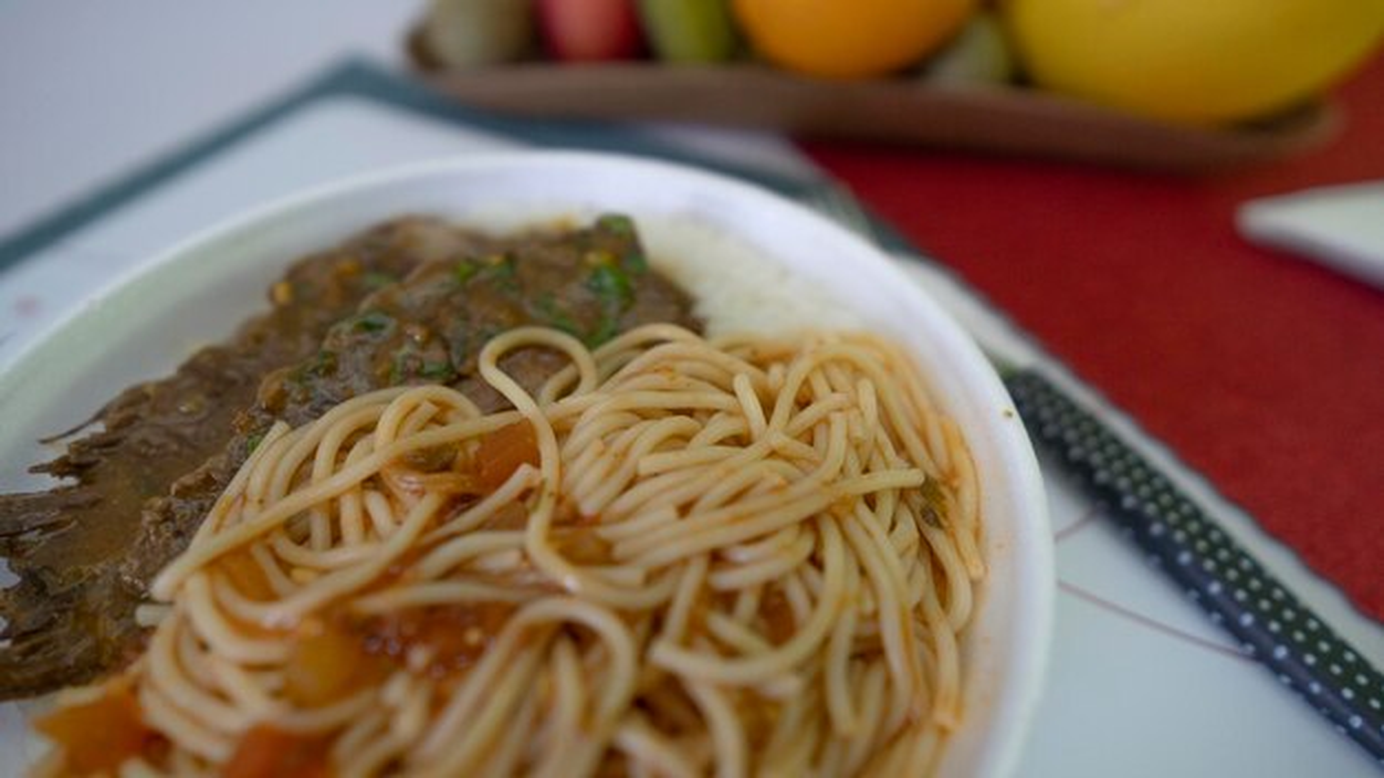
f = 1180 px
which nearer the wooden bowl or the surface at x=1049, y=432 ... the surface at x=1049, y=432
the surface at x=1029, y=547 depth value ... 11in
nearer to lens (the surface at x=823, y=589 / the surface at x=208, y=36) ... the surface at x=823, y=589
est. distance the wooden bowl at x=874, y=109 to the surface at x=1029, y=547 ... 9in
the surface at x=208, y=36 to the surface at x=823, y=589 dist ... 16in
